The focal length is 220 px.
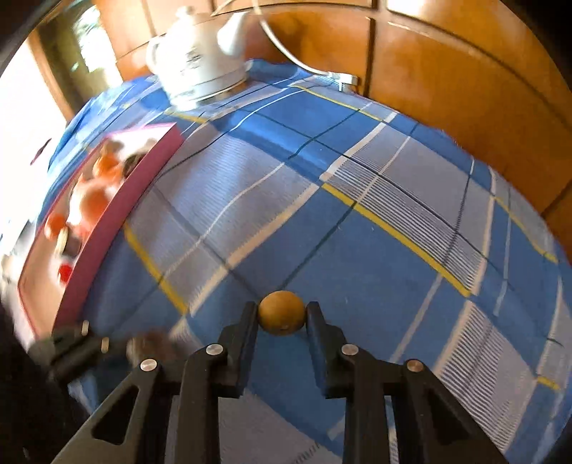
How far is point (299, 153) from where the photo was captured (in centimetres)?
20.9

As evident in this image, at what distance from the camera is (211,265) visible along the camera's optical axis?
162 millimetres

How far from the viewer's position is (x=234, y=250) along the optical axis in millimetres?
168

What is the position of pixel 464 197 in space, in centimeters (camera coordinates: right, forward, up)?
(20.2, 17.7, 5.8)

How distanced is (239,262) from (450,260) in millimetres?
179

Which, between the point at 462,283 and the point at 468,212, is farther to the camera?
the point at 468,212

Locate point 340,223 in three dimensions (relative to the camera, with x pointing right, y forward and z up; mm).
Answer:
(47, 173, 22)

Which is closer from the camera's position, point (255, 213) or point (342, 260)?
point (342, 260)

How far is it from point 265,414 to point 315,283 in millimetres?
99

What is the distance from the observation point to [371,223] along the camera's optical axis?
17.1cm

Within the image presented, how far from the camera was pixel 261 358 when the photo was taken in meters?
0.133

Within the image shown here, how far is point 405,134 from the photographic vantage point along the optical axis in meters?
0.224

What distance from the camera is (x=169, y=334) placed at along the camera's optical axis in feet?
0.452

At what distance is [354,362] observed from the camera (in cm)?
7.0

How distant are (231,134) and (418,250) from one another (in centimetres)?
23.1

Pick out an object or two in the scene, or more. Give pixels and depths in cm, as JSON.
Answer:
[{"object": "small round tan fruit", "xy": [281, 313], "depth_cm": 10.6}]

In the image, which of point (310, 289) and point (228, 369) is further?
point (310, 289)

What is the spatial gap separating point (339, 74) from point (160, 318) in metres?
0.401
